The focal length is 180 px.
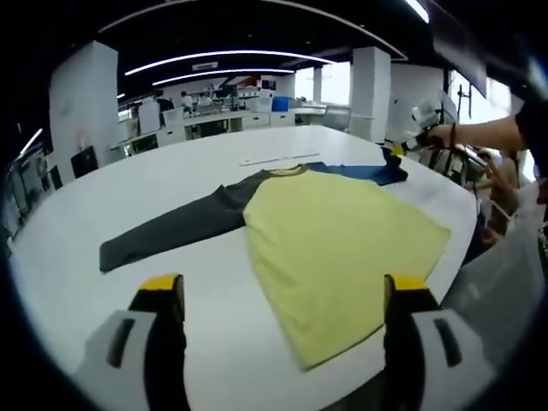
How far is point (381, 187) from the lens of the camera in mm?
434

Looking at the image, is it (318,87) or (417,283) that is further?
(318,87)

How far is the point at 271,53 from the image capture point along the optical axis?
13.514 ft

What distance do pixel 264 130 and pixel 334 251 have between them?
98.8 centimetres

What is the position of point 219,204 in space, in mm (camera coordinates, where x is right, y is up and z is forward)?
(-128, -6, 356)

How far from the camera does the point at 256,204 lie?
1.162 feet

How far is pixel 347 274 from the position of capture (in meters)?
0.215

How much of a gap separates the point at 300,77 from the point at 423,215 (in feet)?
24.601

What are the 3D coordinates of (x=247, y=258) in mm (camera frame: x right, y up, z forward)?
(-48, -81, 245)

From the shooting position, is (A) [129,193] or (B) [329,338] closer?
(B) [329,338]

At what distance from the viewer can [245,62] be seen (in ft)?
17.226

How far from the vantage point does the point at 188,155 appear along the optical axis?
26.93 inches

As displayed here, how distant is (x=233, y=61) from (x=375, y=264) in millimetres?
7232

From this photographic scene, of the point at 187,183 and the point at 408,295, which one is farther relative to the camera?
the point at 187,183

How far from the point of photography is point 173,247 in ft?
0.828

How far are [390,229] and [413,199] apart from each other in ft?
0.608

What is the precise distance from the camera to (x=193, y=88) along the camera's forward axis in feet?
16.967

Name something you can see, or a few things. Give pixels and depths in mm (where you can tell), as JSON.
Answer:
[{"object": "garment", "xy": [334, 235], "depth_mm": 279}, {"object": "white desk", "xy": [104, 205]}]
